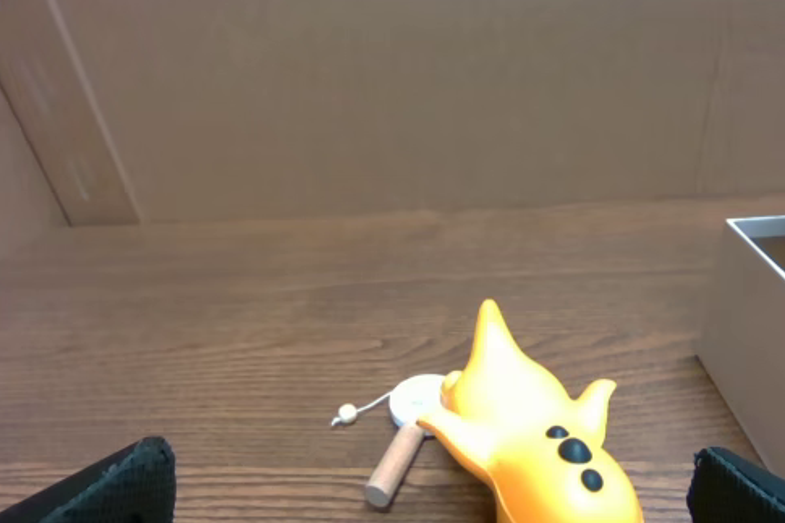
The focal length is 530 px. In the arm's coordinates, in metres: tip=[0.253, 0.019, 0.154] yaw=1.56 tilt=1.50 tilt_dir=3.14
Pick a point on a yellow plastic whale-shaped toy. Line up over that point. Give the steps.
Yellow plastic whale-shaped toy: pixel (555, 470)
Going straight down, the gripper lands: below the picture
Error right in the picture: about 0.042 m
Error up in the picture: about 0.079 m
Picture right, in the arm's axes = (cos(yaw), sin(yaw)) = (cos(1.56), sin(1.56)) = (0.011, 1.000)
Picture up, in the arm's axes = (-sin(yaw), cos(yaw)) = (-1.000, 0.011)
Move = error right * picture right + error up * picture up = 0.042 * (0.011, 1.000) + 0.079 * (-1.000, 0.011) = (-0.079, 0.043) m
Goal = tip + move = (0.253, 0.019) + (-0.079, 0.043) = (0.174, 0.062) m
Distance to move = sqrt((-0.079)^2 + 0.043^2) = 0.090 m
Lined up already (within 0.02 m)? 0.090 >= 0.02, so no
